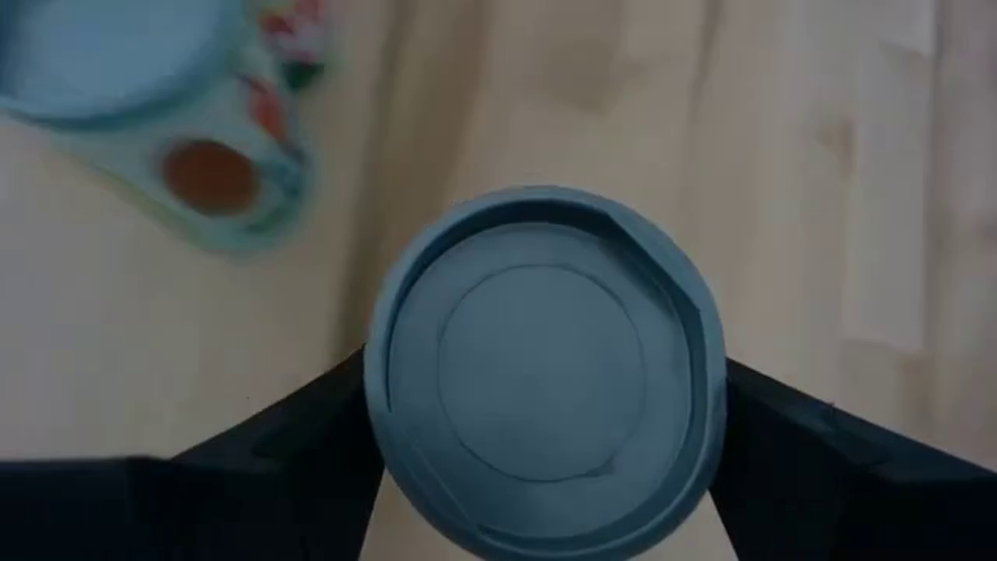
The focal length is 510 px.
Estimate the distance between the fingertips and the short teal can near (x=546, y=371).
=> 1.9 cm
